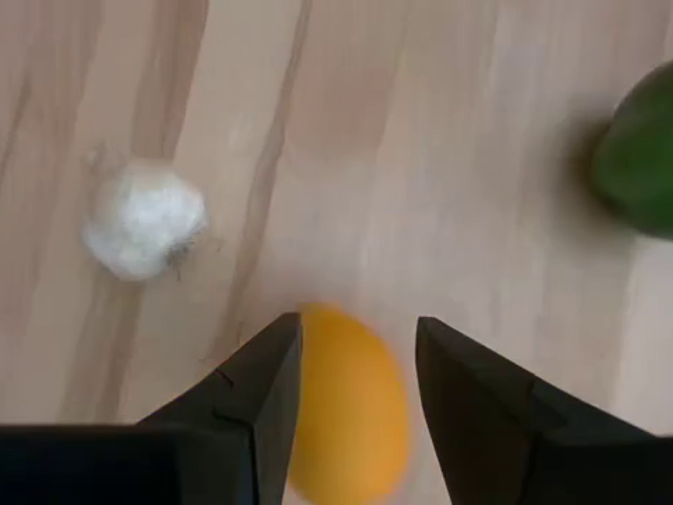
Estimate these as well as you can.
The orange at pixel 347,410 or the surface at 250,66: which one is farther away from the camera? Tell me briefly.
That would be the surface at 250,66.
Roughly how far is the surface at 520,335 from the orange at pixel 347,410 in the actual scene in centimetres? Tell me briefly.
Close to 10.9 cm.
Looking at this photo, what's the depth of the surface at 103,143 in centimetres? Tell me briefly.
The depth is 20.2 cm.
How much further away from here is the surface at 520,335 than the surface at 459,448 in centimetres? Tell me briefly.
14.3 cm farther.
